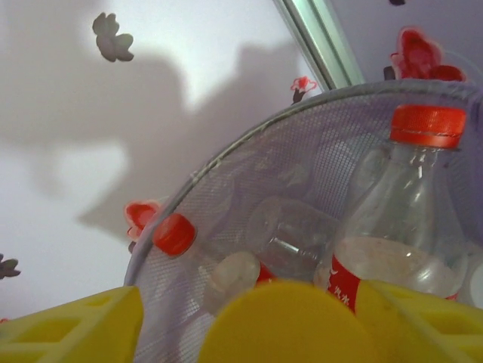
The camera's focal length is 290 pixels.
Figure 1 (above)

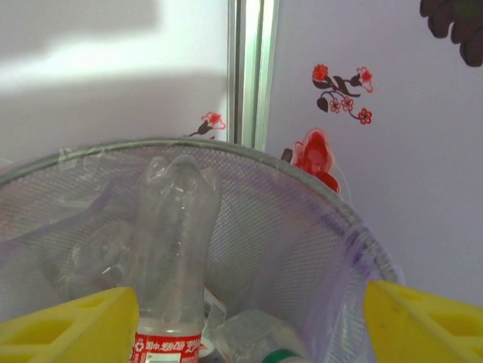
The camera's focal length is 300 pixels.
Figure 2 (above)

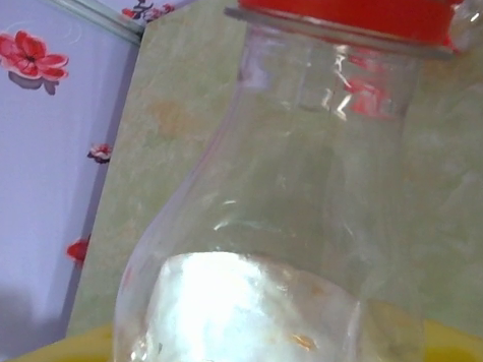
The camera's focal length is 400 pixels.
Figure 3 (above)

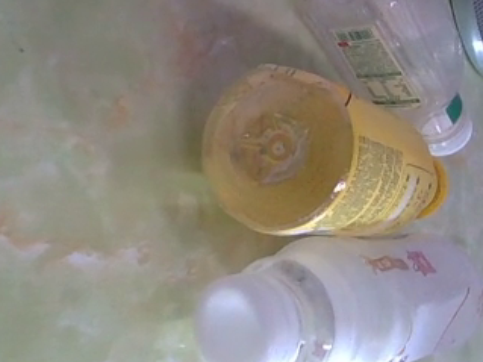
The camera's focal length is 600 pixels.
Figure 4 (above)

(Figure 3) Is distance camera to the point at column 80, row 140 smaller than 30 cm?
Nope

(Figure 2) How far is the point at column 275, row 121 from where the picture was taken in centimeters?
33.0

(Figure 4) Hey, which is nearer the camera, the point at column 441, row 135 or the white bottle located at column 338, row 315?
white bottle located at column 338, row 315

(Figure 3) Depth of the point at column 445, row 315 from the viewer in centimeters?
24.7

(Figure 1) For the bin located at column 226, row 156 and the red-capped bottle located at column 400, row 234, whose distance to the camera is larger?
bin

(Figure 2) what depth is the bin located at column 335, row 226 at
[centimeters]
18.4

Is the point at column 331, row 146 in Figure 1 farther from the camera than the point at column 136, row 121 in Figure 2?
Nope

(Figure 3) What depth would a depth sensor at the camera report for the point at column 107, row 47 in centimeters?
71.5

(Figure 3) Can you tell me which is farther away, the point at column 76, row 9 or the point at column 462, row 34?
point at column 76, row 9

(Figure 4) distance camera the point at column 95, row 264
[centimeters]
22.3

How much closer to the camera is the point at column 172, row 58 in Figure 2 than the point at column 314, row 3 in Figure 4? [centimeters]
5.8

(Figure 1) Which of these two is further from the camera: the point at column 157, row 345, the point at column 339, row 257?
point at column 157, row 345

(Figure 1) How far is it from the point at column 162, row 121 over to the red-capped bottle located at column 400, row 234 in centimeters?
25.2

